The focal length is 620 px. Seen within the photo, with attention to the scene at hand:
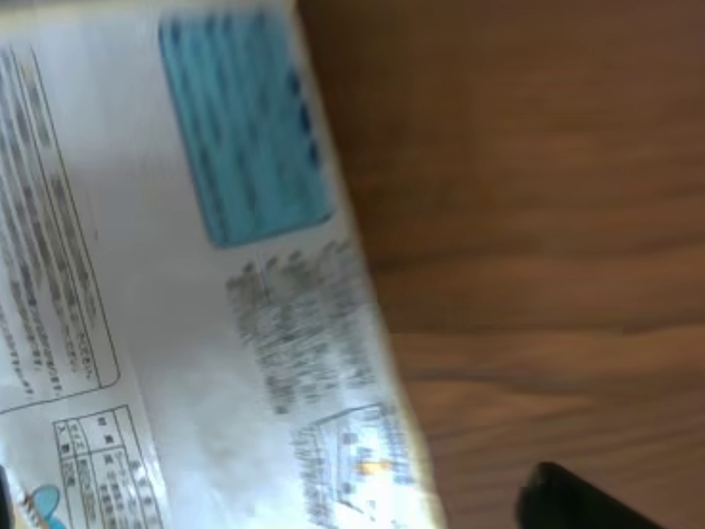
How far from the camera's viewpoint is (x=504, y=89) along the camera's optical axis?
0.691 ft

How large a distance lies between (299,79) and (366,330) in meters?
0.066

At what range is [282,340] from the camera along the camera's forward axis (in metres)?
0.152

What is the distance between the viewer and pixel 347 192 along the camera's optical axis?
7.61 inches

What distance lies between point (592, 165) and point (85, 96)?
0.159m

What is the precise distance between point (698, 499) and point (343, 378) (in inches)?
5.15

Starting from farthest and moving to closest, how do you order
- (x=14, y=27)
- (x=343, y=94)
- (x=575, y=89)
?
(x=575, y=89)
(x=343, y=94)
(x=14, y=27)

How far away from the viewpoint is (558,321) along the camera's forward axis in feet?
0.677

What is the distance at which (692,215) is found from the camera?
22.2 centimetres

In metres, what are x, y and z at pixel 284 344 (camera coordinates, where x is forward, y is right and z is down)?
(0.152, -0.017, 0.020)

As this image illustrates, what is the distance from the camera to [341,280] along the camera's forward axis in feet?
0.525

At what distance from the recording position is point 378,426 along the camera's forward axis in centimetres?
16.1

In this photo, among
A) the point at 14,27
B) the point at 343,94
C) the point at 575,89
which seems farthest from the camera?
the point at 575,89

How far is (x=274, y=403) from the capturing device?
15.0 cm

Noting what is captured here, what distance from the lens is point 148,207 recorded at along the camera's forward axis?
0.142 metres

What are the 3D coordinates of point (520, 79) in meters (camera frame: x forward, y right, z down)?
(0.212, 0.053, -0.060)

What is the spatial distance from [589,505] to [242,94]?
11.5 cm

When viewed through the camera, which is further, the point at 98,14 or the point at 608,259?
the point at 608,259

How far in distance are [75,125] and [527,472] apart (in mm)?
163

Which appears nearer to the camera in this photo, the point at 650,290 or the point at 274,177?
the point at 274,177

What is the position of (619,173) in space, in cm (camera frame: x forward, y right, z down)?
(21.8, 8.6, -2.9)

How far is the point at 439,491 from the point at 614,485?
0.057 metres

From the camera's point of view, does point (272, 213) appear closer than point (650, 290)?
Yes
